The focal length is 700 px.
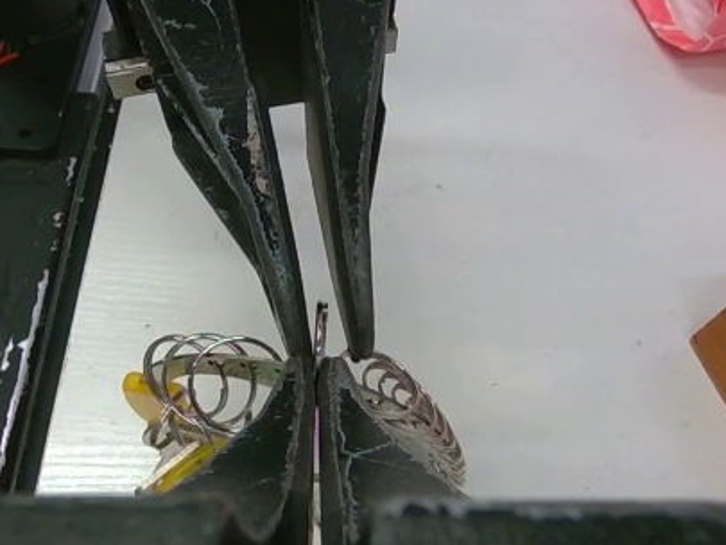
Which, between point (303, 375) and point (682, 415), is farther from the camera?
point (682, 415)

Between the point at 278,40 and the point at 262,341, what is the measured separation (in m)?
0.177

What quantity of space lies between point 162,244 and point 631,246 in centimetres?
24.3

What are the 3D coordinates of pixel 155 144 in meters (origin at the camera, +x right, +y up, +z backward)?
(-0.109, 0.067, -0.362)

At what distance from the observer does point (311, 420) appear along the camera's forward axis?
105 millimetres

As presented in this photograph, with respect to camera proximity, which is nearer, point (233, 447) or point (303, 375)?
point (233, 447)

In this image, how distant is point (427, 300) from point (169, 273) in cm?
12.3

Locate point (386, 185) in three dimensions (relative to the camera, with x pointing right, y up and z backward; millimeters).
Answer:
(12, 46, -374)

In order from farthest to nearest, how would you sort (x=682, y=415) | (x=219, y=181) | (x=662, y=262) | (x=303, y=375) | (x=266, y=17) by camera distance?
(x=662, y=262), (x=682, y=415), (x=219, y=181), (x=266, y=17), (x=303, y=375)

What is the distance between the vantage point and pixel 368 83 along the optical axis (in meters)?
0.139

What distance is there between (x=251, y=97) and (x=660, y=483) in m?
0.260

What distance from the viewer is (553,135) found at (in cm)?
41.6

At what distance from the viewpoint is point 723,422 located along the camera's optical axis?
32.9 centimetres

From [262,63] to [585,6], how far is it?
397mm

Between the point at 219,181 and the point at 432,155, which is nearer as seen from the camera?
the point at 219,181

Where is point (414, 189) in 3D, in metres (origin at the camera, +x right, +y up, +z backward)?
(0.027, 0.044, -0.376)

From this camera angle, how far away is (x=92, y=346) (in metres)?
0.296

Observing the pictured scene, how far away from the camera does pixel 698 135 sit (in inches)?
17.14

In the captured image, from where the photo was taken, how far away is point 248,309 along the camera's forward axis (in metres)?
0.319

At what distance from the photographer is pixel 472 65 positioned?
17.26 inches

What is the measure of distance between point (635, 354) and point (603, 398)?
1.28 inches

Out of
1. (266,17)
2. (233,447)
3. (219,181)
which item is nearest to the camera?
(233,447)

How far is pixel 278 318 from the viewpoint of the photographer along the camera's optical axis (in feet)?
0.493
